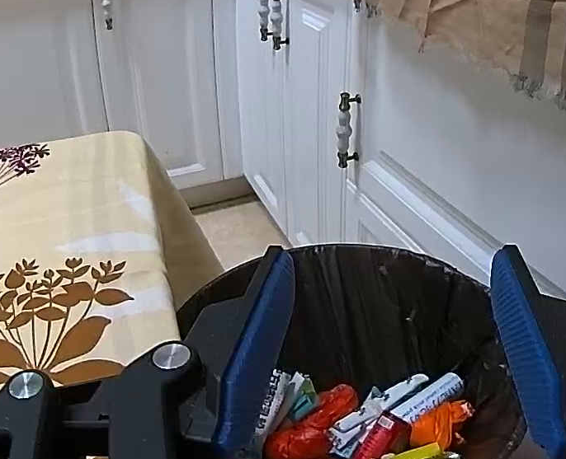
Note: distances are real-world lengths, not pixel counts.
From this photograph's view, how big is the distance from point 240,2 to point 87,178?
2.759 feet

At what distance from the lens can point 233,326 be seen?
9.6cm

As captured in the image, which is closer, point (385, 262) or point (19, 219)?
point (19, 219)

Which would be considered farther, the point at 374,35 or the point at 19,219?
the point at 374,35

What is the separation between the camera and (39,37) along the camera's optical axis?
1.024 m

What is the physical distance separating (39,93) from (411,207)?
0.929m

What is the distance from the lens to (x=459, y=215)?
1.854 ft

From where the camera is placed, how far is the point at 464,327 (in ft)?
1.362

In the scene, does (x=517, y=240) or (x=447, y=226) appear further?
(x=447, y=226)

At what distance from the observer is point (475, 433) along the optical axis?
0.363 metres

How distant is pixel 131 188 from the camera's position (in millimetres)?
408

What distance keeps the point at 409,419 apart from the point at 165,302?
229 millimetres

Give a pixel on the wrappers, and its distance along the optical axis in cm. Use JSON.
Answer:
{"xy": [367, 429], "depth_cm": 40.4}

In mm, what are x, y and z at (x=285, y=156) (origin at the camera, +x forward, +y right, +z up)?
(1074, 4, 153)

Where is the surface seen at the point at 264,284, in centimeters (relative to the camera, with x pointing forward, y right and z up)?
(10.8, -0.4, -1.2)

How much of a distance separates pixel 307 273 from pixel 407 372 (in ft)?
0.437

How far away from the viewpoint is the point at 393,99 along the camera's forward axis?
24.45 inches

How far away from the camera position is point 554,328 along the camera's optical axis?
3.30 inches
